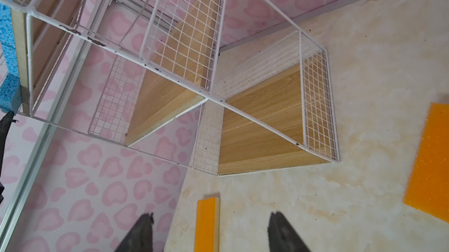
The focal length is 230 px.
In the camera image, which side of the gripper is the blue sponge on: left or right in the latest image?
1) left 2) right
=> 1)
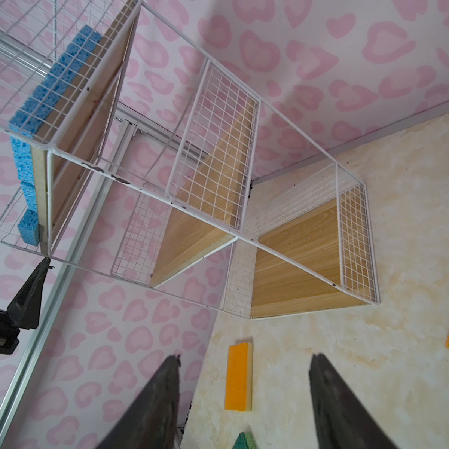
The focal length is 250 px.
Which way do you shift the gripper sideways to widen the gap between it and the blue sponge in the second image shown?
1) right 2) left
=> 1)
